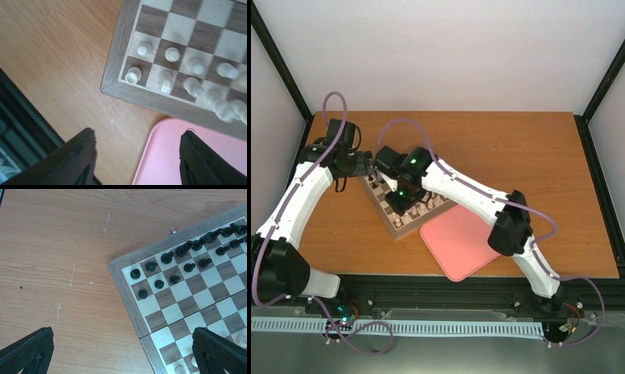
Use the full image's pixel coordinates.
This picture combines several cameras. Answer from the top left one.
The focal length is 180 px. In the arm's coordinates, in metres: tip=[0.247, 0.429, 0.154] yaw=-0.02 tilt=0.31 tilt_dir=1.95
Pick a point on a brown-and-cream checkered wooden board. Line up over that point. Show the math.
Brown-and-cream checkered wooden board: pixel (121, 45)
Spot straight below the gripper: (152, 88)
Offset right in the image ~ -0.037 m
Offset up in the image ~ 0.051 m
Image right, in the arm's axes = (cos(yaw), sin(yaw)) = (cos(-0.02), sin(-0.02)) = (1.000, -0.020)
Image up, in the arm's axes = (-sin(yaw), cos(yaw)) = (0.020, 1.000)
Move = offset right * image right + offset up * image up = -0.037 * (1.000, -0.020) + 0.051 * (0.020, 1.000) = (-0.036, 0.052) m
Target = tip + move = (0.247, 0.429) + (-0.036, 0.052) = (0.211, 0.481) m
Distance to move = sqrt((-0.036)**2 + 0.052**2) = 0.063 m
Lined up already (within 0.02 m)? 0.063 >= 0.02, so no
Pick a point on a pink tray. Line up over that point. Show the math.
Pink tray: pixel (245, 167)
Spot straight below the gripper: (152, 88)
Offset right in the image ~ 0.127 m
Offset up in the image ~ -0.110 m
Image right, in the arm's axes = (cos(yaw), sin(yaw)) = (cos(-0.02), sin(-0.02)) = (1.000, -0.020)
Image up, in the arm's axes = (-sin(yaw), cos(yaw)) = (0.020, 1.000)
Move = offset right * image right + offset up * image up = 0.127 * (1.000, -0.020) + (-0.110) * (0.020, 1.000) = (0.125, -0.113) m
Target = tip + move = (0.247, 0.429) + (0.125, -0.113) = (0.372, 0.316) m
Distance to move = sqrt(0.125**2 + (-0.113)**2) = 0.169 m
Lined up already (within 0.02 m)? 0.169 >= 0.02, so no
